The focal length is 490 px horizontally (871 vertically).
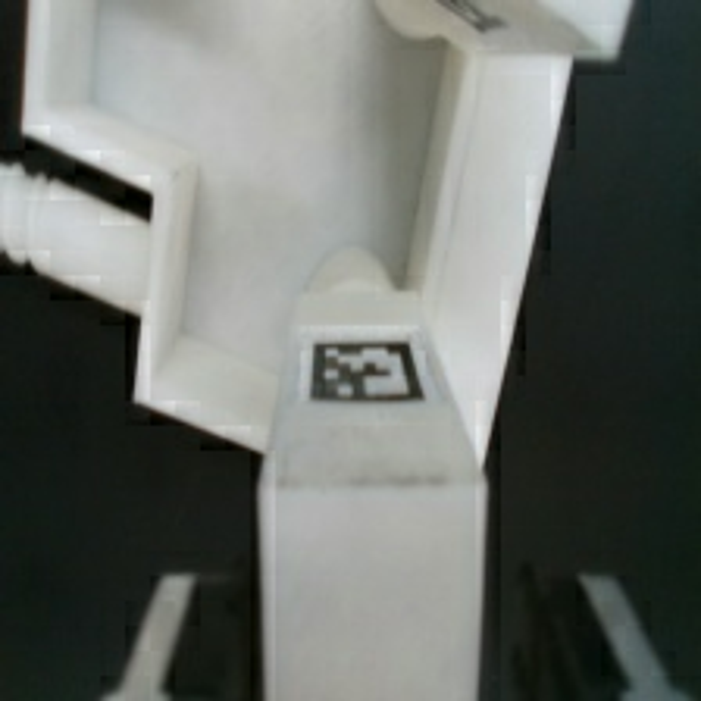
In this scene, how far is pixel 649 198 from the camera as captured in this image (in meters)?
0.151

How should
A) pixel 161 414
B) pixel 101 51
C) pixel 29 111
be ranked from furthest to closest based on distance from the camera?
pixel 161 414
pixel 101 51
pixel 29 111

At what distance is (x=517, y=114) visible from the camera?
0.116 m

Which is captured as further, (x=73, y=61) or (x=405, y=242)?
(x=405, y=242)

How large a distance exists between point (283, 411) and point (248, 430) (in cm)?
5.8

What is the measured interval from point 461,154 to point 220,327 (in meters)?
0.077

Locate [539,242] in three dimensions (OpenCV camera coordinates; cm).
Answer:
(5.6, -1.8, 15.2)

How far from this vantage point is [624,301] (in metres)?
0.156

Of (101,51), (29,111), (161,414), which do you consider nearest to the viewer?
(29,111)

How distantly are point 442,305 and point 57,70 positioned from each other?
0.320 ft

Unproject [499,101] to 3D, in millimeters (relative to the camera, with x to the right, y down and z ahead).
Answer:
(33, -32, 115)

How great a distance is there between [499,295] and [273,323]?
0.067m

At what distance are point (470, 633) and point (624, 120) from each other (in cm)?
11.7

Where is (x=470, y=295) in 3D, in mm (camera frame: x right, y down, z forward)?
(29, -7, 123)

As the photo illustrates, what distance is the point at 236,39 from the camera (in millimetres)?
136

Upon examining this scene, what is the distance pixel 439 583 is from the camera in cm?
6.7

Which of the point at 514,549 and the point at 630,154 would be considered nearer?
the point at 630,154

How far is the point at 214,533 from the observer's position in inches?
6.45

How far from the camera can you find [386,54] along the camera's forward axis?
0.139 meters

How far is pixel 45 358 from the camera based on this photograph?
151 mm

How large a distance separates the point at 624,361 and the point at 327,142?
103mm

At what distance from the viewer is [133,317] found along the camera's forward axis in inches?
5.91
